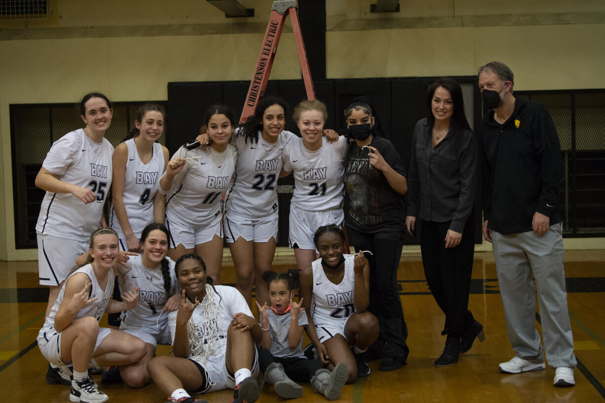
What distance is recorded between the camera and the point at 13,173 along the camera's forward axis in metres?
8.48

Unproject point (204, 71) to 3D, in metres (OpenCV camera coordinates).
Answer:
(-1.37, -1.82, 8.35)

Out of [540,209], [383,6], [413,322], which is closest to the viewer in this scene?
[540,209]

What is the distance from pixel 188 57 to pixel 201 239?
4892 mm

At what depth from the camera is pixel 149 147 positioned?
409 centimetres

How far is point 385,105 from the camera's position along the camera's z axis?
26.6ft

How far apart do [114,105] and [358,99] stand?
555 centimetres

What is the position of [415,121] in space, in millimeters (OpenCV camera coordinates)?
(1534, -1086, 8102)

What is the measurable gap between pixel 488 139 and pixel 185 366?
2.25 metres

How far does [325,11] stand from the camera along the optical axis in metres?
8.18

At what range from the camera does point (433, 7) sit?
815 centimetres

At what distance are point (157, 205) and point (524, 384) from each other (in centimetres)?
256

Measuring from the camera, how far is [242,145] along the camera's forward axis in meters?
4.13

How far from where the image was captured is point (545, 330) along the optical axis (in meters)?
3.50

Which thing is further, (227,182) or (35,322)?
(35,322)

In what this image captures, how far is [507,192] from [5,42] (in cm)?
760

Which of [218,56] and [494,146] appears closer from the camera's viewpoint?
[494,146]

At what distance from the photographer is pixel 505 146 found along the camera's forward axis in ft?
11.7

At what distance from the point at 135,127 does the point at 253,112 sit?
2.98 feet

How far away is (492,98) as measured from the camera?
3523 mm

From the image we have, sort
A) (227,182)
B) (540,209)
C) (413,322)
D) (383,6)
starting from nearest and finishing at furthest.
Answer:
(540,209) < (227,182) < (413,322) < (383,6)

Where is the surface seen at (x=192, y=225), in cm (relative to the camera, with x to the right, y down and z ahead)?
(-75, 17, 409)

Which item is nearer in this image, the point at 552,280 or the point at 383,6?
the point at 552,280
